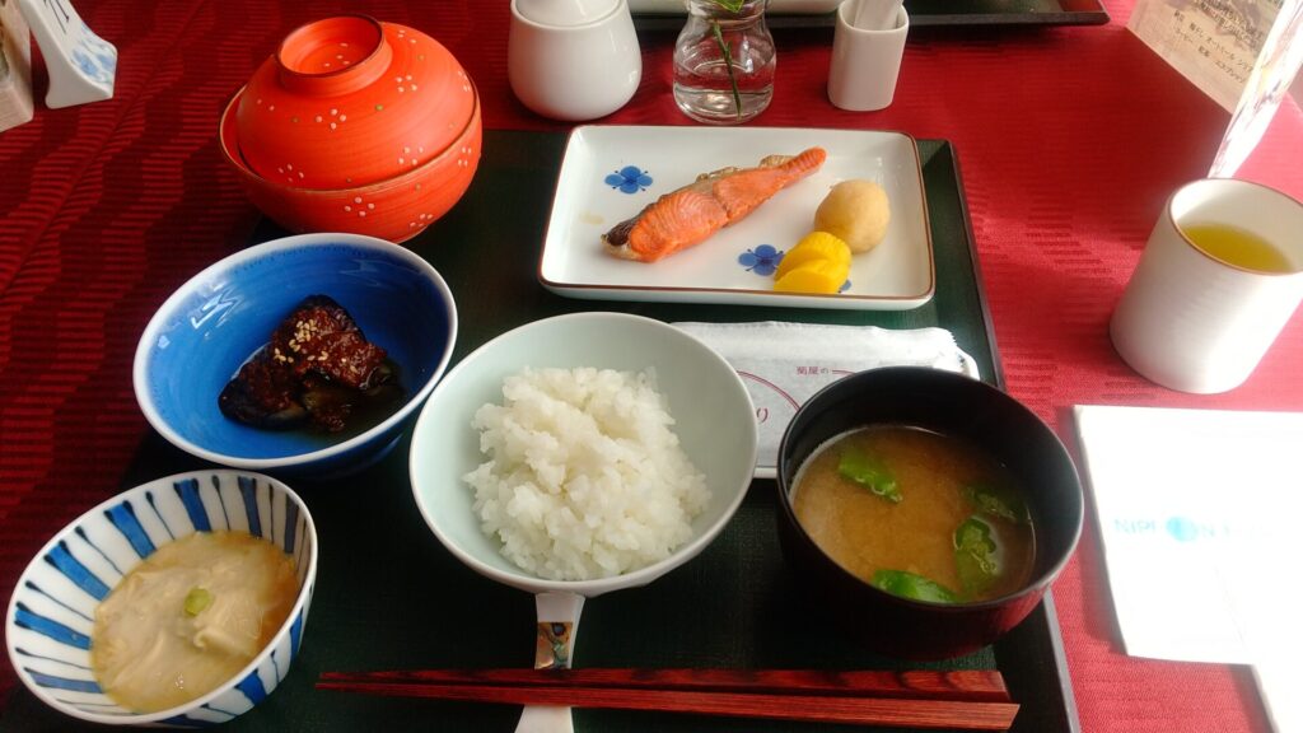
farther from viewpoint the wooden chopsticks vs the blue bowl seen at (248, 325) - The blue bowl
range the red lacquer bowl with lid seen at (355, 131) to the blue bowl seen at (248, 325) - 10 cm
the red lacquer bowl with lid seen at (355, 131) depth (from camera) - 44 cm
range to the surface at (1186, 513) - 39 cm
camera-to-white rectangular plate seen at (746, 243) distance - 50 cm
the surface at (974, 496) depth value - 35 cm
viewer distance to the surface at (1226, 496) - 39 cm
the surface at (911, 267) depth value - 48 cm
